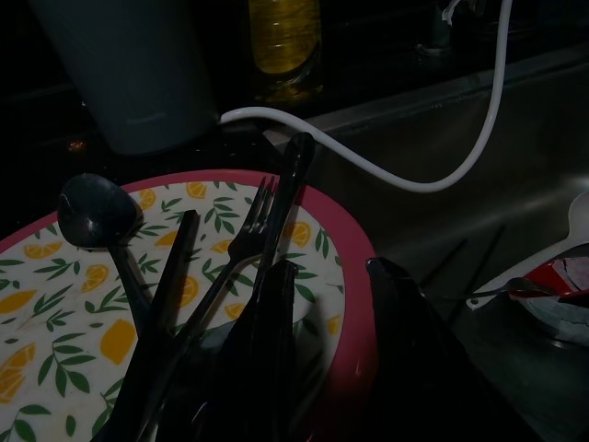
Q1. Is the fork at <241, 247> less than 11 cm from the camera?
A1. no

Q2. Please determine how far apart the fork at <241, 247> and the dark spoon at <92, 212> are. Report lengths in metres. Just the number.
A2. 0.088

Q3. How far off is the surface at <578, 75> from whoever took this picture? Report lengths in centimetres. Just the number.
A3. 45.8

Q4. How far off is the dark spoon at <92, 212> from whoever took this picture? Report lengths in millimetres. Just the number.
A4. 199

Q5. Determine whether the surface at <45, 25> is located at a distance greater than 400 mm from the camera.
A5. no

